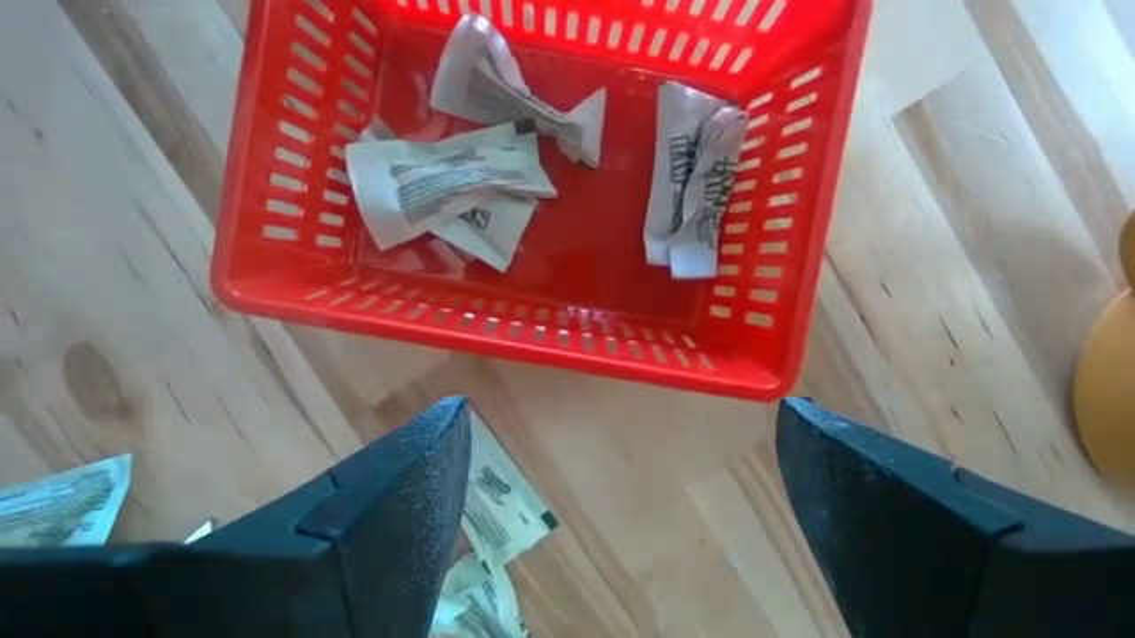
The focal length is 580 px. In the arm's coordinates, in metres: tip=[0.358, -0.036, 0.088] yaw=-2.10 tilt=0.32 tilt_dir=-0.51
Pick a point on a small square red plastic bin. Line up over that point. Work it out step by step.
Small square red plastic bin: pixel (586, 311)
Spot straight below the gripper: (619, 386)
Error right in the image: about -0.009 m
Error up in the image: about 0.019 m
Image right, in the arm's axes = (cos(yaw), sin(yaw)) = (cos(-2.10), sin(-2.10)) = (-0.505, -0.863)
Image up, in the arm's axes = (-sin(yaw), cos(yaw)) = (0.863, -0.505)
Move = error right * image right + error up * image up = -0.009 * (-0.505, -0.863) + 0.019 * (0.863, -0.505) = (0.021, -0.002) m
Goal = tip + move = (0.358, -0.036) + (0.021, -0.002) = (0.379, -0.038) m
Length of the move = sqrt(0.021^2 + (-0.002)^2) = 0.021 m
Lined up already (within 0.02 m)? 0.021 >= 0.02, so no
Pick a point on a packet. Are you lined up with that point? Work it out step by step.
Packet: pixel (483, 94)
Spot straight below the gripper: (619, 386)
Error right in the image: about -0.042 m
Error up in the image: about 0.089 m
Image right, in the arm's axes = (cos(yaw), sin(yaw)) = (cos(-2.10), sin(-2.10)) = (-0.505, -0.863)
Image up, in the arm's axes = (-sin(yaw), cos(yaw)) = (0.863, -0.505)
Move = error right * image right + error up * image up = -0.042 * (-0.505, -0.863) + 0.089 * (0.863, -0.505) = (0.098, -0.009) m
Goal = tip + move = (0.358, -0.036) + (0.098, -0.009) = (0.456, -0.045) m
Length of the move = sqrt(0.098^2 + (-0.009)^2) = 0.098 m
Lined up (within 0.02 m)? 0.098 >= 0.02, so no
